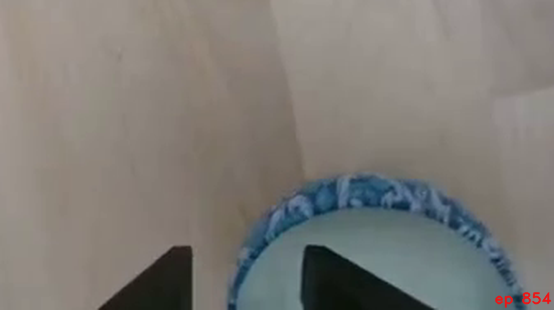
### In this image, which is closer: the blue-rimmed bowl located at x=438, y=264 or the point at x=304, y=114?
blue-rimmed bowl located at x=438, y=264

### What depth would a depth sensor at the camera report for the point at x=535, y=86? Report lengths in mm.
136

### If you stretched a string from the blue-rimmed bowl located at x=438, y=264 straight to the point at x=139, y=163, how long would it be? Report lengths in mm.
81

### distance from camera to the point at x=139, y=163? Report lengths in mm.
148

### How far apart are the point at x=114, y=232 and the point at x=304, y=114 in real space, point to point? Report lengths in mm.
64

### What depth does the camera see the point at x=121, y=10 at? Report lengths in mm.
143

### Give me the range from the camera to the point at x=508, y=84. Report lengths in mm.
137

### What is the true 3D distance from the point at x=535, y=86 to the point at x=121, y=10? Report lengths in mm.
106

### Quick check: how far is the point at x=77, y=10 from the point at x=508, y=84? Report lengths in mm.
113

